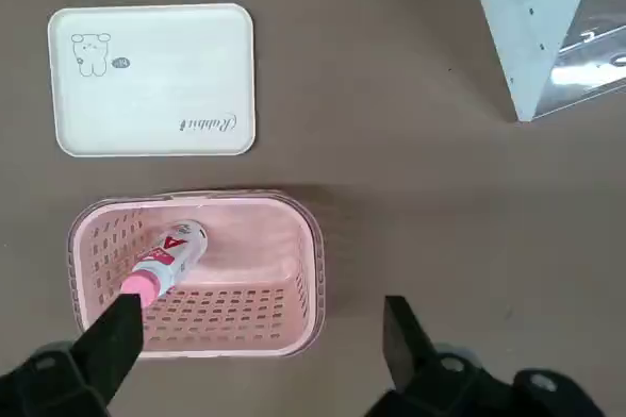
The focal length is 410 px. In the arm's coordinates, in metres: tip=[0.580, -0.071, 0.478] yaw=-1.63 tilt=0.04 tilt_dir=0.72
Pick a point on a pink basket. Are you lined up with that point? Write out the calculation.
Pink basket: at (233, 350)
Going straight down, the gripper lands at: (294, 168)
Error right in the picture: about -0.070 m
Error up in the picture: about -0.205 m
Picture right, in the arm's axes = (cos(yaw), sin(yaw)) = (cos(-1.63), sin(-1.63)) = (-0.059, -0.998)
Picture up, in the arm's axes = (-sin(yaw), cos(yaw)) = (0.998, -0.059)
Move = error right * picture right + error up * picture up = -0.070 * (-0.059, -0.998) + (-0.205) * (0.998, -0.059) = (-0.200, 0.082) m
Goal = tip + move = (0.580, -0.071) + (-0.200, 0.082) = (0.380, 0.011) m
Distance to move = sqrt((-0.200)^2 + 0.082^2) = 0.216 m
Lined up (within 0.02 m)? 0.216 >= 0.02, so no
